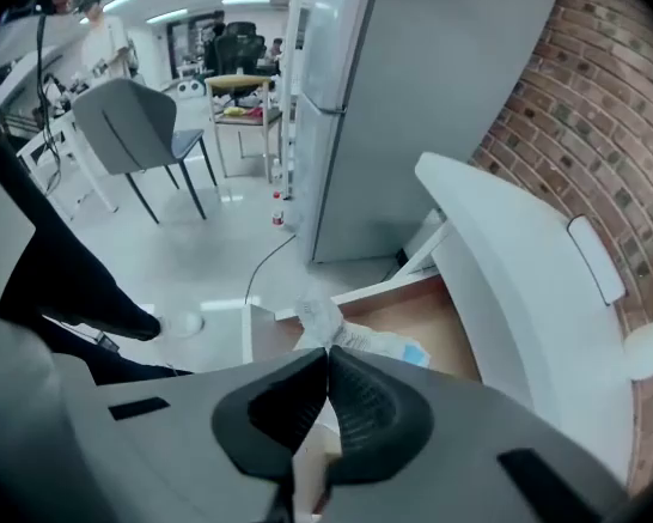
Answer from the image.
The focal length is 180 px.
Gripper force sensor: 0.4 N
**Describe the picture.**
A gripper points at an open drawer holding a crumpled white item, with a fridge, a brick-patterned wall, chairs and people around the room.

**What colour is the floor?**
The floor is white.

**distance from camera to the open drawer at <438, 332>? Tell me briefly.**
Maybe 28.5 cm.

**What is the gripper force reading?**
0.4 N

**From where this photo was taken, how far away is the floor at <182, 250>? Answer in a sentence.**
That's 91.8 cm.

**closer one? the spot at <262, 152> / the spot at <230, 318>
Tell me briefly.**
The spot at <230, 318>, I think.

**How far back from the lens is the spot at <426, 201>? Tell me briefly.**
About 73.3 cm.

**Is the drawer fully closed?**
No, the drawer is open.

